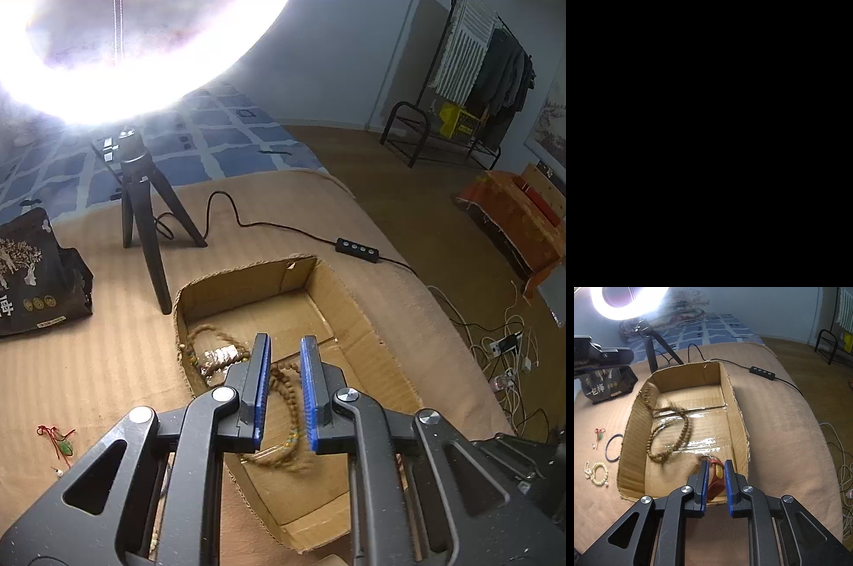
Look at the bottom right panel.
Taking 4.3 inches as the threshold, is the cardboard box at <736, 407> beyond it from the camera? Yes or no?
yes
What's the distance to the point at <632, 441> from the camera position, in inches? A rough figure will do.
7
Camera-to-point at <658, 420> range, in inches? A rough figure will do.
10
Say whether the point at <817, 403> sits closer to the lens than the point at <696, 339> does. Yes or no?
no
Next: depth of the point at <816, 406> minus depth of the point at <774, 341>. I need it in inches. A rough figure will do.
-23
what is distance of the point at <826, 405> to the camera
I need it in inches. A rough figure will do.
26
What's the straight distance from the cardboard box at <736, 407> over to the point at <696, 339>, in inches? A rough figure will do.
22
